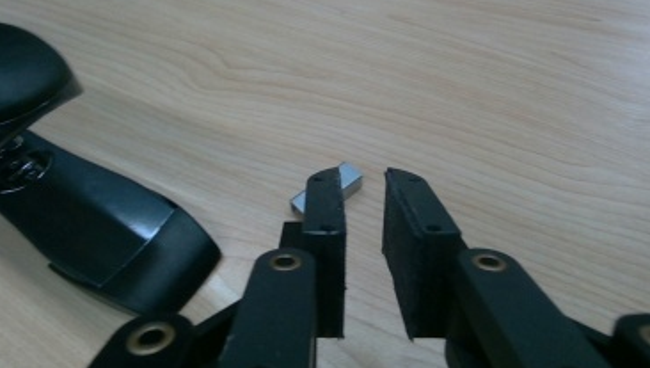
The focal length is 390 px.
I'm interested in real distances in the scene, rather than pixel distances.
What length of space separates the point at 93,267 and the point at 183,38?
0.192 m

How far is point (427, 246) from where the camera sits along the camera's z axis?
74 millimetres

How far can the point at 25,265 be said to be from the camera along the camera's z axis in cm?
17.5

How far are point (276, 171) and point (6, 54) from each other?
12.2 centimetres

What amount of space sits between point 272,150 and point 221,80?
0.075m

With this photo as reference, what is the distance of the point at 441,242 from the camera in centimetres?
7.4

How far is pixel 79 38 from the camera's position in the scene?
292 millimetres

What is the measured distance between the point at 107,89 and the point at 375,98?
6.86 inches

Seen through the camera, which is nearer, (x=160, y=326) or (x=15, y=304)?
(x=160, y=326)

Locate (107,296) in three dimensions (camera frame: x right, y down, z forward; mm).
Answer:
(-85, 43, 151)

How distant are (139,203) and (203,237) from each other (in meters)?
0.035

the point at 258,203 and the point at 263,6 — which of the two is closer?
the point at 258,203

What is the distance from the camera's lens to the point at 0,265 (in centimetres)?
17.6

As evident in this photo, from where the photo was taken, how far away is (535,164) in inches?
7.78

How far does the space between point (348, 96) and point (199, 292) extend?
0.140 m

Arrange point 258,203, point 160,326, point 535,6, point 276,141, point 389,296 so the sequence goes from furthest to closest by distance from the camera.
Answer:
point 535,6 > point 276,141 > point 258,203 > point 389,296 > point 160,326

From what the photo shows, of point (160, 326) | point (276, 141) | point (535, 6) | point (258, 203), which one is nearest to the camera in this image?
point (160, 326)

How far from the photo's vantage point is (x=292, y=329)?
0.055 m

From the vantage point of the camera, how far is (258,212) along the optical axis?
0.187 meters

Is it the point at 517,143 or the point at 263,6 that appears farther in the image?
the point at 263,6

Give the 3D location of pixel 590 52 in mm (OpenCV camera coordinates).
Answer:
(178, -88, 253)

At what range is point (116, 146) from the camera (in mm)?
219

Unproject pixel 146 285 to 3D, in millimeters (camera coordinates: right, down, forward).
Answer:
(-71, 40, 155)
